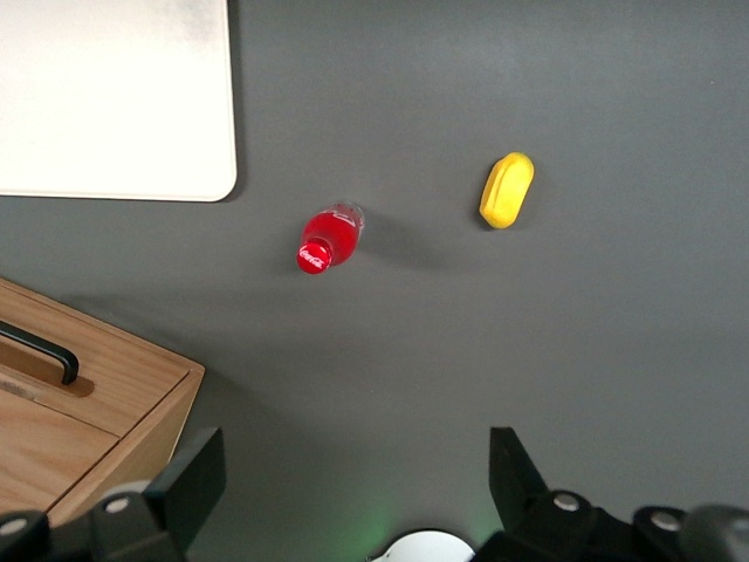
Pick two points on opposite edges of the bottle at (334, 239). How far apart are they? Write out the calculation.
Real size ≈ 5.0 cm
Opposite edges: (305, 228), (355, 247)
Size in the image = √((355 − 305)² + (247 − 228)²) = 53 px
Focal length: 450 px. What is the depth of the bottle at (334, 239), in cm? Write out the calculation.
Distance from the camera = focal length × real size / size in the image = 450 × 5.0 / 53 = 42.5 cm
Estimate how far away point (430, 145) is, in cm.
50.7
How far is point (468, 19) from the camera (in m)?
0.471
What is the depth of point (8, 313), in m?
0.517
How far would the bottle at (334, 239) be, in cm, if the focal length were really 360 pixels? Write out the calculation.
Distance from the camera = focal length × real size / size in the image = 360 × 5.0 / 53 = 34.0 cm
